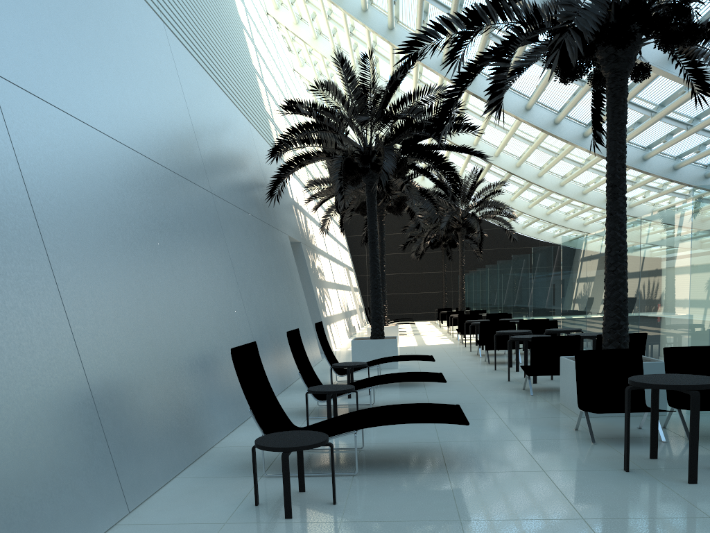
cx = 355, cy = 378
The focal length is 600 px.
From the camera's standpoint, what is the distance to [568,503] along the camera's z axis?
4381 mm

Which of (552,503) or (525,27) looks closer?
(552,503)

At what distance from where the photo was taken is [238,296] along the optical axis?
9139 mm

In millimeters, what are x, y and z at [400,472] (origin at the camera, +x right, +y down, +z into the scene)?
(400, 825, 5320)

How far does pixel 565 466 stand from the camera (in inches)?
209

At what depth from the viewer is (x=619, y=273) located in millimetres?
7483

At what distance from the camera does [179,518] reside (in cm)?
440

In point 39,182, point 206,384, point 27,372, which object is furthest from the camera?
point 206,384

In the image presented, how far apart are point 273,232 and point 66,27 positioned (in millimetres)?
7874

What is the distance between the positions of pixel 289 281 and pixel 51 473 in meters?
10.5

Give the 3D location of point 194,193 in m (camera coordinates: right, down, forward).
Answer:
(-2.19, -2.54, 8.26)

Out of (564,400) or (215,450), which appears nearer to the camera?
(215,450)

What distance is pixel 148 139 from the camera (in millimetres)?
7012

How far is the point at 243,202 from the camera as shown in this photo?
1112cm

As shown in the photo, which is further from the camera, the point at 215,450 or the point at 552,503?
the point at 215,450

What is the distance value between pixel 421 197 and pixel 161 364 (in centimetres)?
1420

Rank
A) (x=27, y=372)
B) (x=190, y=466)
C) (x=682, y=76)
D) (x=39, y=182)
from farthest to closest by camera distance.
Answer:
1. (x=682, y=76)
2. (x=190, y=466)
3. (x=39, y=182)
4. (x=27, y=372)

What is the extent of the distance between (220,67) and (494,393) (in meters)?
8.57

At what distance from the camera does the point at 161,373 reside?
573cm

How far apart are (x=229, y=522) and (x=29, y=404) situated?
4.96ft

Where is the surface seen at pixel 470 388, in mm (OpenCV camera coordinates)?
(1887, 162, 9882)

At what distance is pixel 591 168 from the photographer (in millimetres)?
21305

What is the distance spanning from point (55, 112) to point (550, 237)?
34814 millimetres
